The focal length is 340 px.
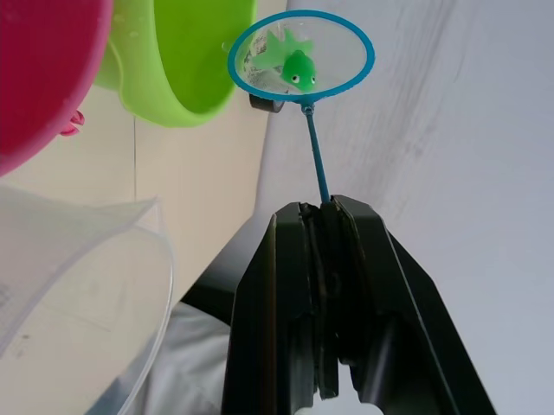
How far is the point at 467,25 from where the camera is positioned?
0.520 metres

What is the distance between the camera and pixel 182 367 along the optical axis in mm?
599

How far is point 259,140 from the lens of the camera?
627 millimetres

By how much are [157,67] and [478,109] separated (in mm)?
570

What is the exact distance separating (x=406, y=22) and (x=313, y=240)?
23.10 inches

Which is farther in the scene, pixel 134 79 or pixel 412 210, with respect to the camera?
pixel 412 210

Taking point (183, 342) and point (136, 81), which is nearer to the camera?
point (136, 81)

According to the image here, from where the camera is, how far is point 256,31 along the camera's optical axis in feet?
0.625

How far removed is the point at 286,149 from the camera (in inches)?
25.74

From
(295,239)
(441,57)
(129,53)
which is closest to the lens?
(295,239)

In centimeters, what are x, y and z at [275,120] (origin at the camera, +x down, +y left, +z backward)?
(-15.7, 0.2, -63.8)

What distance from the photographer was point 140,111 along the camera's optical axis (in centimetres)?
16.9

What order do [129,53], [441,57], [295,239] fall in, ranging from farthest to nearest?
1. [441,57]
2. [129,53]
3. [295,239]

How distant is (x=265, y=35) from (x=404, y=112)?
1.518 feet

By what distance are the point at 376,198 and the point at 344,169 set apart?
0.274 feet

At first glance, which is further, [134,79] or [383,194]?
[383,194]

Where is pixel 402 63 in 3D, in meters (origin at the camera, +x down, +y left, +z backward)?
(-0.234, -0.210, -0.559)

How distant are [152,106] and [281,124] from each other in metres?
0.486

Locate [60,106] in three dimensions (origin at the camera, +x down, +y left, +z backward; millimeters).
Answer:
(-30, 66, -102)

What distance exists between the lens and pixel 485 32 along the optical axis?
52.1 cm

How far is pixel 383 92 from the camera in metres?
0.583

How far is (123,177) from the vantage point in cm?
28.0

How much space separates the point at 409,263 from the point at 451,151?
23.69 inches
